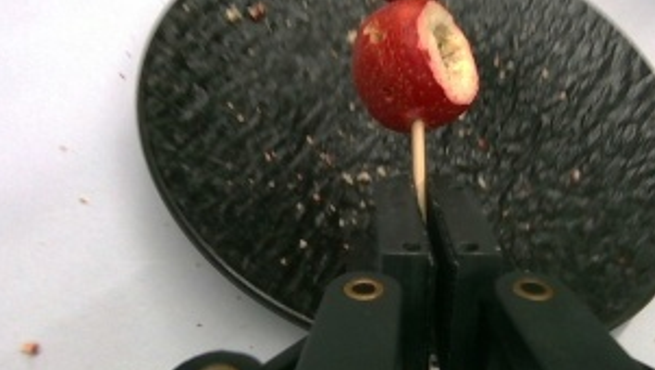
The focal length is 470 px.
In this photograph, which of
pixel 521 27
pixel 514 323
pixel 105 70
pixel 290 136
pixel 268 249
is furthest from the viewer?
pixel 521 27

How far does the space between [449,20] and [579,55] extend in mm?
140

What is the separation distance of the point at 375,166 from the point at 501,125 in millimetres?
59

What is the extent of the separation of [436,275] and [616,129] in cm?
14.6

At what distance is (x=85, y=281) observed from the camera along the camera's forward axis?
150mm

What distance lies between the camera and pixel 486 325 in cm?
7.3

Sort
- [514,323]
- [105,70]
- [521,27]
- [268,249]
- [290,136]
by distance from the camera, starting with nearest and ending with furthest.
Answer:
[514,323] < [268,249] < [290,136] < [105,70] < [521,27]

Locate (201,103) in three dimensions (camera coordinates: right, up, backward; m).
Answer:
(-0.043, 0.028, -0.168)

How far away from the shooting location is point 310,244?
14.5 centimetres

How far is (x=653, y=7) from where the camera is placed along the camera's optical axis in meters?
0.262

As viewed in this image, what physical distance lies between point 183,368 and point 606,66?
0.213 meters

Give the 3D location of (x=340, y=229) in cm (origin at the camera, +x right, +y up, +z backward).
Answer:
(0.4, -1.4, -15.1)

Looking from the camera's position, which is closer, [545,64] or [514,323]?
[514,323]

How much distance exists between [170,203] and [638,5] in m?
0.281

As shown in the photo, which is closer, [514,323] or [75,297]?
[514,323]

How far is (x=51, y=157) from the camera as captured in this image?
172mm

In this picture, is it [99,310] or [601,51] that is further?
[601,51]

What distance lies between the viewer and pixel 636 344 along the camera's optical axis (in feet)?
0.498

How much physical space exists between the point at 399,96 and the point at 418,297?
42 millimetres

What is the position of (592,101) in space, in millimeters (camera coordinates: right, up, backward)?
(114, 36, -193)

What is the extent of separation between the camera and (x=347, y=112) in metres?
0.183

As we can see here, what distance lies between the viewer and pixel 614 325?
0.131 m

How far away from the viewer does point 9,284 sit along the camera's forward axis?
14.8cm
